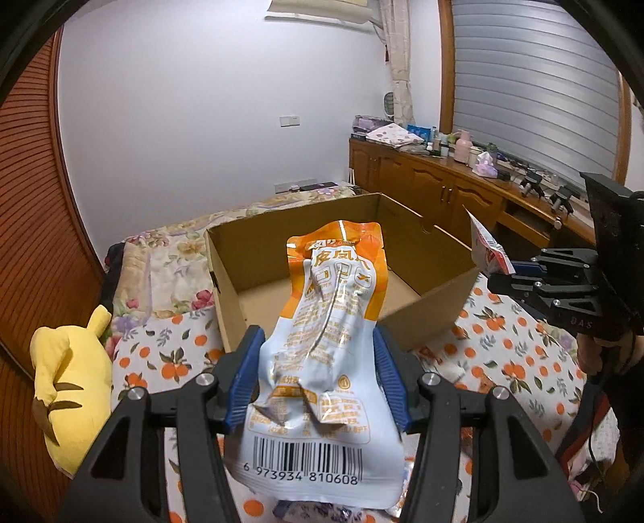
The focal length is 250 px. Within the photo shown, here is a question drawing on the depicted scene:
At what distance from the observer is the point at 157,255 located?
0.939 meters

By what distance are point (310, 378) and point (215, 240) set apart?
30.4 cm

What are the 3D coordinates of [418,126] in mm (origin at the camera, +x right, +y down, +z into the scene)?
(809, -1150, 1682)

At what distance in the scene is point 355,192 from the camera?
151.4 cm

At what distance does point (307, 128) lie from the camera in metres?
1.906

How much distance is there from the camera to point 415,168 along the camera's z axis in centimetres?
155.3

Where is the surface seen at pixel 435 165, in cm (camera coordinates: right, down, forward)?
(74.7, -66.2, 138.8)

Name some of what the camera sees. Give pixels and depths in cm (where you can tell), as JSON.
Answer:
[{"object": "open cardboard box", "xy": [426, 317], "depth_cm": 24.8}, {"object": "yellow plush toy", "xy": [72, 381]}]

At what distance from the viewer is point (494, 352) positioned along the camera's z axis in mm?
286

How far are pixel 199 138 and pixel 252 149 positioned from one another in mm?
457

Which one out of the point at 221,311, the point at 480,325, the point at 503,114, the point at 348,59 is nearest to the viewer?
the point at 221,311

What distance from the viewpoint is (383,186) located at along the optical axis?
193.7 centimetres

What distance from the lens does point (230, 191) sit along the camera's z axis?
1.921 meters

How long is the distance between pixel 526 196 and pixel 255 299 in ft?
4.799

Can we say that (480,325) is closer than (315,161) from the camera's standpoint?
Yes

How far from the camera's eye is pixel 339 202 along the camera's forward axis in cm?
40.0

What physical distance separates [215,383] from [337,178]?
245.0 cm

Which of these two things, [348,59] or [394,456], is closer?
[394,456]
